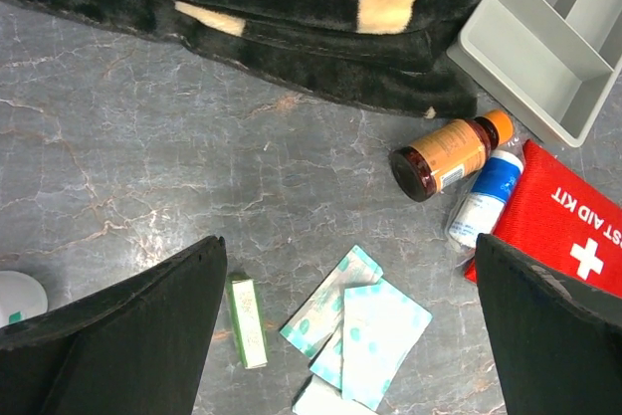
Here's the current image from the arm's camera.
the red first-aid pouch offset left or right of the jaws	0.185 metres to the right
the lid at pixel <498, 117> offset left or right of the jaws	0.119 metres to the right
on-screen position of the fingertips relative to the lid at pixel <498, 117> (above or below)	below
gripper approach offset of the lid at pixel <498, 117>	0.182 metres
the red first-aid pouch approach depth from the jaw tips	0.133 metres
